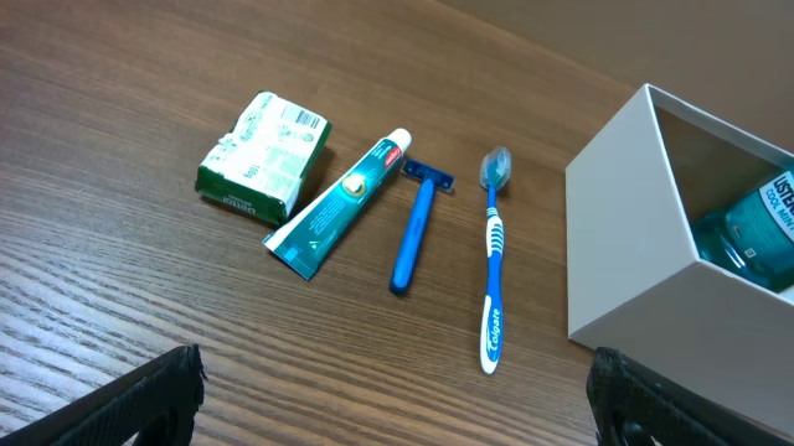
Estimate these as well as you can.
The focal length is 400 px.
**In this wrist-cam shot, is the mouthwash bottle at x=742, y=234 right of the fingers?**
yes

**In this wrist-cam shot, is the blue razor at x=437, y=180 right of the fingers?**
yes

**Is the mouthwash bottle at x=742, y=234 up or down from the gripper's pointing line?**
down

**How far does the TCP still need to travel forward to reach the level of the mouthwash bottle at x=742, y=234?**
~21.6 cm

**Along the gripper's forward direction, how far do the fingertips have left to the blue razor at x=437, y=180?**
~22.3 cm

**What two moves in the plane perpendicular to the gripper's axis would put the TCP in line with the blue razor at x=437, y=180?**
right: 3.0 cm, then down: 3.4 cm

